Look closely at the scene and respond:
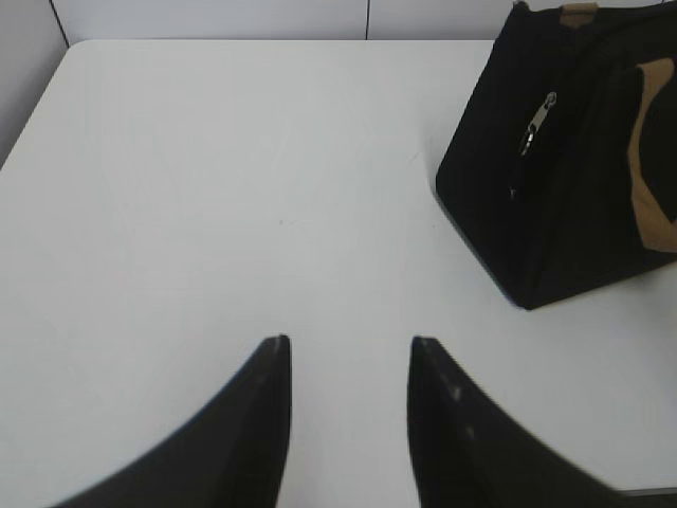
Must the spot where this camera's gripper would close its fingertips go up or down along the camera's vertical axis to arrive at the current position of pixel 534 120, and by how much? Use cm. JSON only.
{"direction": "up", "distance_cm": 10.8}

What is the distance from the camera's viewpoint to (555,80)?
0.312 m

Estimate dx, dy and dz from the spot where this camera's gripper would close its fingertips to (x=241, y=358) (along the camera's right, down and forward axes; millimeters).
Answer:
(-70, 48, 234)

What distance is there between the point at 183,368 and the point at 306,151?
25.2 centimetres

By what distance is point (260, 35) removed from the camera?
678mm

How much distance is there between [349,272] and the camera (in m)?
0.411

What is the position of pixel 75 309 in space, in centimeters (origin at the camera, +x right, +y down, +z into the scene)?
(-19.0, 5.0, 37.4)

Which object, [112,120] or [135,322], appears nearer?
[135,322]

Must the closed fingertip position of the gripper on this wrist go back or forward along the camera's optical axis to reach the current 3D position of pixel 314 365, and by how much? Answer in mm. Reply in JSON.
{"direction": "forward", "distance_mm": 233}

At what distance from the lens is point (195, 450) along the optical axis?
74 millimetres

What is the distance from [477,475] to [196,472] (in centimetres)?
3.7

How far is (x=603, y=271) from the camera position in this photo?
381mm

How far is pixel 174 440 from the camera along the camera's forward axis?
77 mm

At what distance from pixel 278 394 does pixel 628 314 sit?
1.230 ft

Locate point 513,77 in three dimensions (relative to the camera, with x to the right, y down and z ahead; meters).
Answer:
(0.113, -0.106, 0.344)

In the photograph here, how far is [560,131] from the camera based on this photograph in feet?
1.040

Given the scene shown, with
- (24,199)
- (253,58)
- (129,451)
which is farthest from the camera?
(253,58)

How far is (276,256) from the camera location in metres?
0.419

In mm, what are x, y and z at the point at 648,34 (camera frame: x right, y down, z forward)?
(173, -116, 295)

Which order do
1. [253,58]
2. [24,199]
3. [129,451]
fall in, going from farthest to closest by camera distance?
[253,58], [24,199], [129,451]

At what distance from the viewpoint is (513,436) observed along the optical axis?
7.8 cm

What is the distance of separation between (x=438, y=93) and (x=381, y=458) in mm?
428

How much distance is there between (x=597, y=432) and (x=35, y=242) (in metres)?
0.430

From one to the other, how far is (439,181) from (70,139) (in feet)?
1.175

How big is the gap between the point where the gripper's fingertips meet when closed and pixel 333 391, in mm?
231

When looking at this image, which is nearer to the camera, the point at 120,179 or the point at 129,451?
the point at 129,451

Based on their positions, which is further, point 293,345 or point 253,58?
point 253,58
